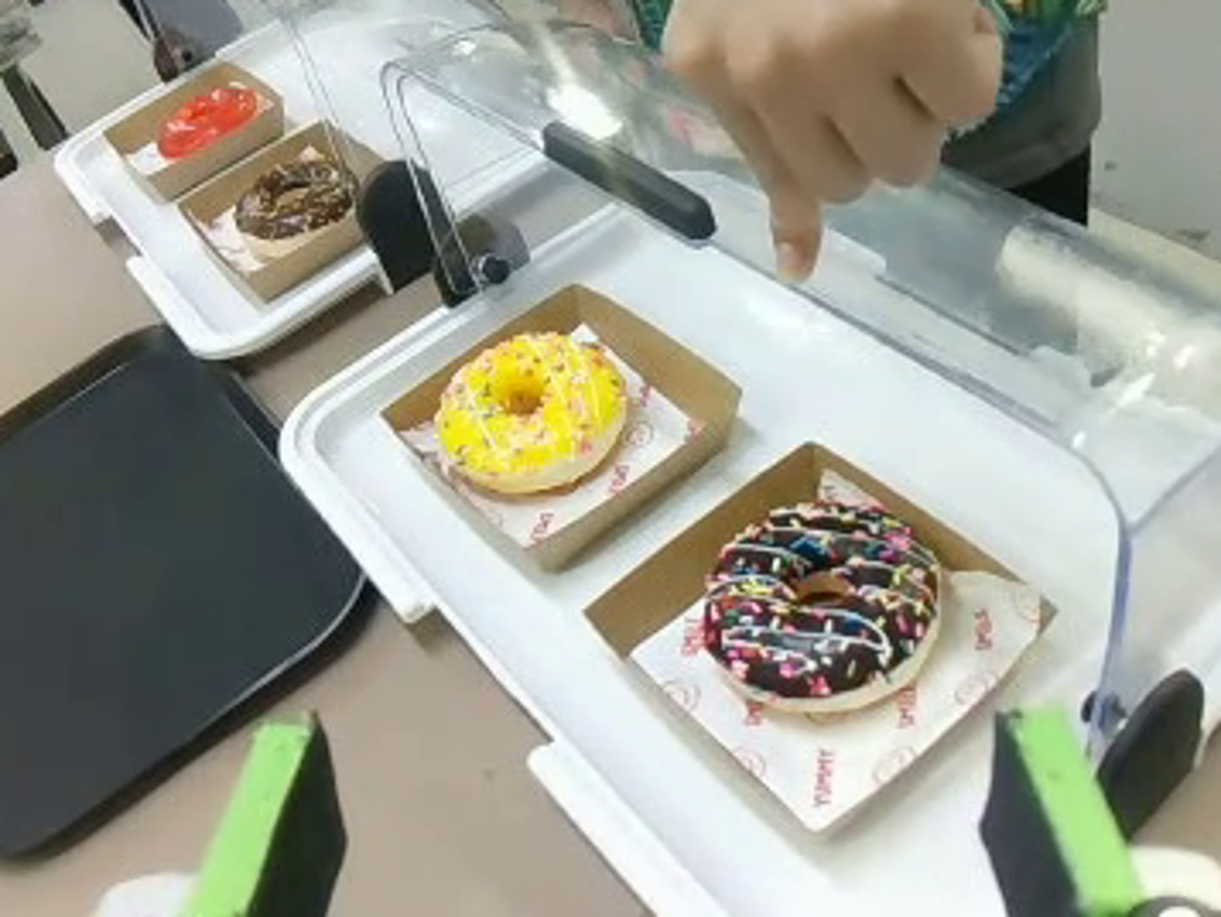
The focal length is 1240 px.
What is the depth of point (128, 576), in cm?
63.4
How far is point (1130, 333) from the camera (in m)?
0.347
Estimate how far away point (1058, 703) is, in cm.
44.0
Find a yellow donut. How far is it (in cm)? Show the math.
Position in the image: (531, 412)
Edge pixels: (439, 415), (624, 415)
Size in pixels = 624 - 439 = 185 px
True size ≈ 9.3 cm
Distance = focal length × true size / size in pixels = 1240 × 9.3 / 185 = 62.3 cm
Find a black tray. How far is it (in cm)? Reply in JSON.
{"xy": [107, 576], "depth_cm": 63.9}
